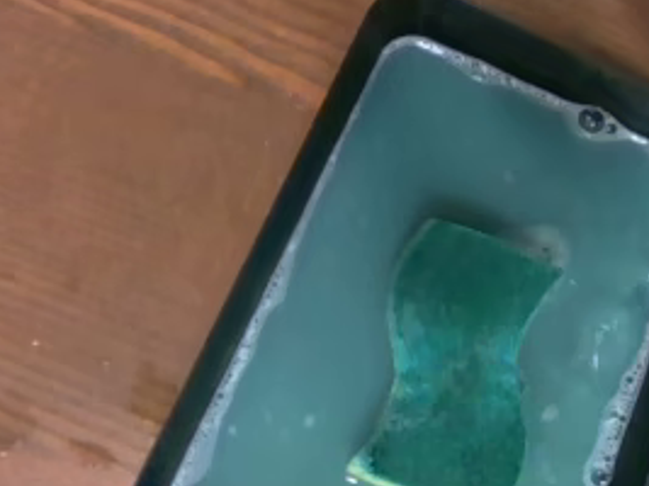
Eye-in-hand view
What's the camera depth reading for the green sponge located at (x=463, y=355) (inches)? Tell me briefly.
About 13.0 inches from the camera.
